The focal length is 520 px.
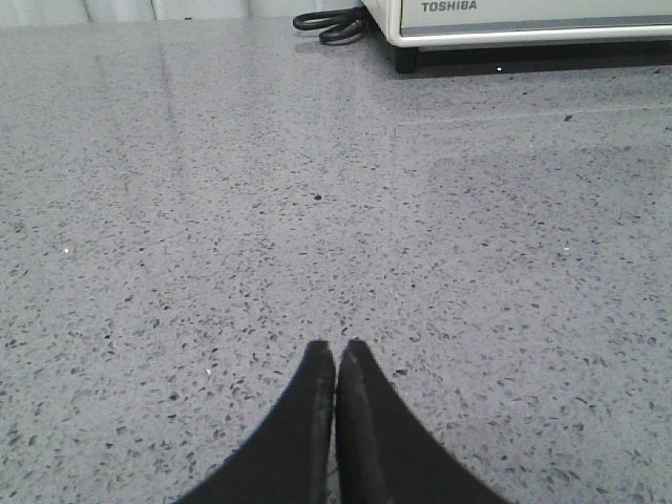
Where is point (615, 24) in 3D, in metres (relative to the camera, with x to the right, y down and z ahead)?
(0.201, -0.149, 0.377)

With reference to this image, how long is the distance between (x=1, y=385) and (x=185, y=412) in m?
0.064

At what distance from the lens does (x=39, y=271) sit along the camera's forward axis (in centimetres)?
21.7

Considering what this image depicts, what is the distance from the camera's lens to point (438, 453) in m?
0.071

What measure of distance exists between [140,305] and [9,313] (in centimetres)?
4.8

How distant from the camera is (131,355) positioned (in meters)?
0.178

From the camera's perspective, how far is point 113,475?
143mm

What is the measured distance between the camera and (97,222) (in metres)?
0.247

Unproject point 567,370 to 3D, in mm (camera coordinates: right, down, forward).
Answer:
(74, 45, 168)

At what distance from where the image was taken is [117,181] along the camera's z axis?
0.280 meters

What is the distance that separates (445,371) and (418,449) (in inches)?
3.98

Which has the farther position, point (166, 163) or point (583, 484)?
point (166, 163)

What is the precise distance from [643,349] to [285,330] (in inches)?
4.76

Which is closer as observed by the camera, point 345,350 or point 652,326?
point 345,350

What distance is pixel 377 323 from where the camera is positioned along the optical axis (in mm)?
187

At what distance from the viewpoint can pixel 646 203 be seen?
9.75 inches
